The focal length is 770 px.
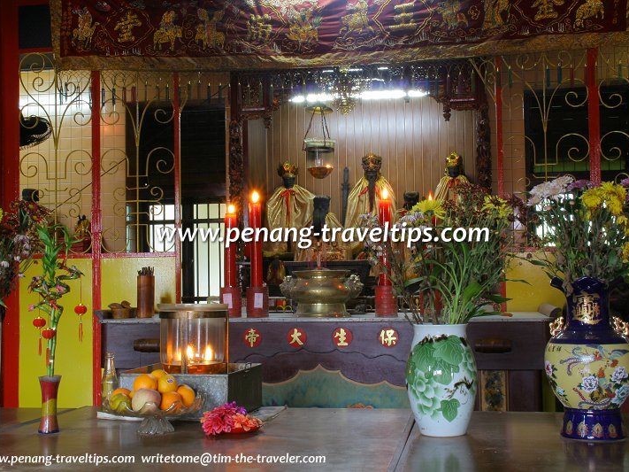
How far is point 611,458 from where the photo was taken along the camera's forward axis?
151 cm

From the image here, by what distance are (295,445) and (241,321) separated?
2.23 meters

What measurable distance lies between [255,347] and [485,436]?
223cm

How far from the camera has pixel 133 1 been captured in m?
4.67

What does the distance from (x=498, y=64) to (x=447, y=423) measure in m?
3.32

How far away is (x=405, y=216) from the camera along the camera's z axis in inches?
77.2

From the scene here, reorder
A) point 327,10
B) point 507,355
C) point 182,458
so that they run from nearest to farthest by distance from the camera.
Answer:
point 182,458
point 507,355
point 327,10

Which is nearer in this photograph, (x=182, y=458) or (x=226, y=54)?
(x=182, y=458)

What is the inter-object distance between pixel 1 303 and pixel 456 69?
13.6 ft

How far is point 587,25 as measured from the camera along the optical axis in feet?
13.9

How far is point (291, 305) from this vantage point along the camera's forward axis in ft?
14.5

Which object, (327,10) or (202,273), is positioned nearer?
(327,10)

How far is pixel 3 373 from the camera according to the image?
483 cm

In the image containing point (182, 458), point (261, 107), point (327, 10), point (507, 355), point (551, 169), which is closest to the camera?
point (182, 458)

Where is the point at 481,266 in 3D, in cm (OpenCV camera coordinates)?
(40, 7, 184)

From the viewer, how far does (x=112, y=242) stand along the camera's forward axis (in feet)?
26.1

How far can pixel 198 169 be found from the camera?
28.3 ft

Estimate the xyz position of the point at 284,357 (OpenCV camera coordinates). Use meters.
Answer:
(-0.15, 0.60, 3.81)

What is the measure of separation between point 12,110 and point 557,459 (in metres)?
4.41

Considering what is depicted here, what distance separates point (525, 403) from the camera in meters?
3.66

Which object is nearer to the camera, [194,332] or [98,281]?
[194,332]

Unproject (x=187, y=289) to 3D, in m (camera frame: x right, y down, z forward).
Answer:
(-1.39, 0.58, 8.50)

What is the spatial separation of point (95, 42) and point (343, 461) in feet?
12.5
